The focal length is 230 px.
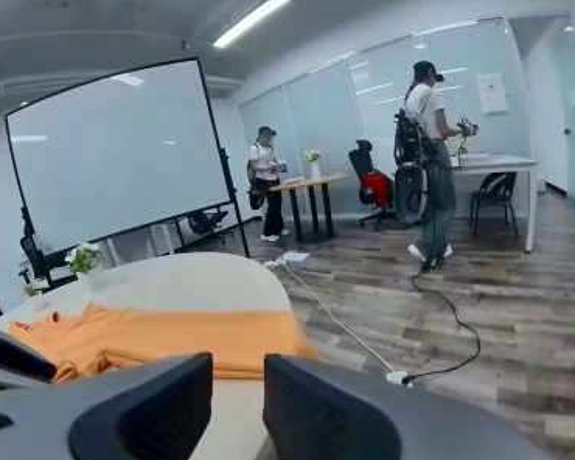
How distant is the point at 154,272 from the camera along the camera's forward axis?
2.082 ft

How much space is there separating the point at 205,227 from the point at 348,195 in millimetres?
2284

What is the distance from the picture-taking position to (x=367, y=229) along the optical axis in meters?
3.11

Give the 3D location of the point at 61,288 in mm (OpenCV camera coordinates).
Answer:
(-833, 215, 609)

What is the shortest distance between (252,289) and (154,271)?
400 mm

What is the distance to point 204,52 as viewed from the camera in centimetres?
353.2

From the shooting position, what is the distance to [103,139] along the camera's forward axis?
0.97 m

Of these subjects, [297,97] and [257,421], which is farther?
[297,97]

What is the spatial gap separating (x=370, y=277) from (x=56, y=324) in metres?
1.97

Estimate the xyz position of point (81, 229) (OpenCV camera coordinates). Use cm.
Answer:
(-111.7, -1.8, 98.1)

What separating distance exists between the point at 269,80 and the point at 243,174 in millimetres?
1799

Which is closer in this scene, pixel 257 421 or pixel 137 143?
pixel 257 421

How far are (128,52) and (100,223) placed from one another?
3.41 m

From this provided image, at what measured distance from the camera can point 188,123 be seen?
1174 millimetres

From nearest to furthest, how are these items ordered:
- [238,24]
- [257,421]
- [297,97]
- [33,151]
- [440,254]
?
[257,421] < [33,151] < [440,254] < [238,24] < [297,97]

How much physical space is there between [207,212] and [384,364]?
3191mm

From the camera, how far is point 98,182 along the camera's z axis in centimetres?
99.4

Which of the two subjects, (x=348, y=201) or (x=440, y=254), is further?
(x=348, y=201)

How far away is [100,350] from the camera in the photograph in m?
0.25

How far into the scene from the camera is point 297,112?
3680 millimetres

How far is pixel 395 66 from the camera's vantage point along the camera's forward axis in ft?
8.89

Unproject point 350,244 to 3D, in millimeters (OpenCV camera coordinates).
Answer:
(714, 163, 2673)

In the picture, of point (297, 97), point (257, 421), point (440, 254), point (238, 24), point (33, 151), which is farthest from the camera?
point (297, 97)
